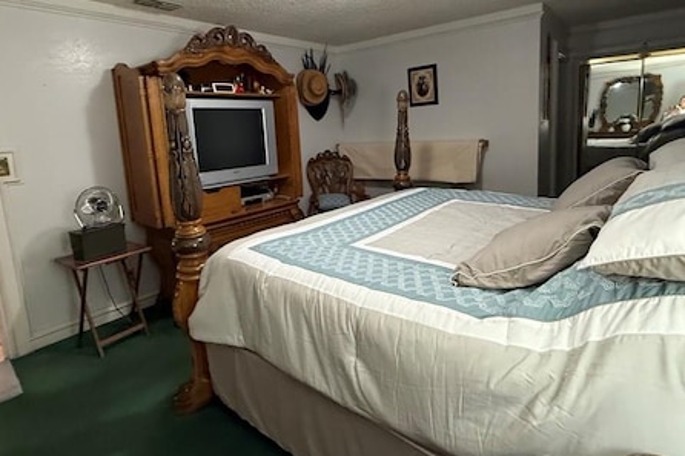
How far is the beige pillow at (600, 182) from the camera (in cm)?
155.2
